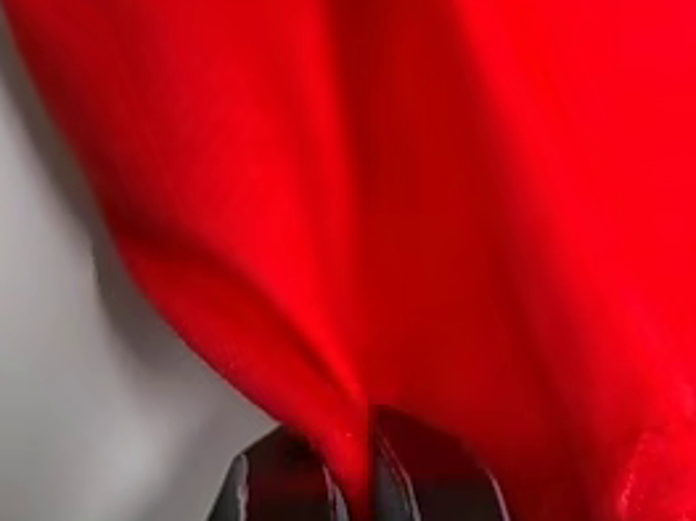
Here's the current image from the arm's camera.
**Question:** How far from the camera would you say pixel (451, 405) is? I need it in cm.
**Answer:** The depth is 9.6 cm.

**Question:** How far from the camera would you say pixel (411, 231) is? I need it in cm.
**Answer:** The depth is 10.5 cm.

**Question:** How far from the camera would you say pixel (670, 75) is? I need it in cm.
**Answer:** The depth is 12.3 cm.

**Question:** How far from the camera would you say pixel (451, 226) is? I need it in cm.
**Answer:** The depth is 10.4 cm.

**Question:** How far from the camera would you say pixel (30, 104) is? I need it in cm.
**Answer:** The depth is 11.2 cm.

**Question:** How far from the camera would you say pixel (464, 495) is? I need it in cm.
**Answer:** The depth is 7.5 cm.

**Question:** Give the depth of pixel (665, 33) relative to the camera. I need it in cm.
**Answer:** Approximately 12.5 cm.

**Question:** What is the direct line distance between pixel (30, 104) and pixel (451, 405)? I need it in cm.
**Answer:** The distance is about 5.6 cm.

